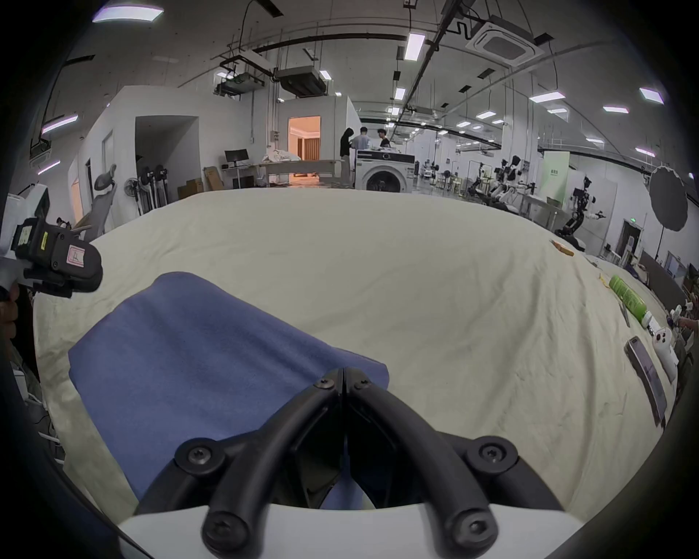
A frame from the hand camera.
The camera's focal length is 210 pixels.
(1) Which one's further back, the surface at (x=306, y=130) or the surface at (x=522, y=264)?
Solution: surface at (x=306, y=130)
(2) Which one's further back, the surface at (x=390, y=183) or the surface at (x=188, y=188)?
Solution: surface at (x=188, y=188)
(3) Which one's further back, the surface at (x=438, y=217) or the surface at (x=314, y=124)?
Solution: surface at (x=314, y=124)
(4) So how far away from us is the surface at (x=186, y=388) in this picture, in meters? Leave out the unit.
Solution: 0.14
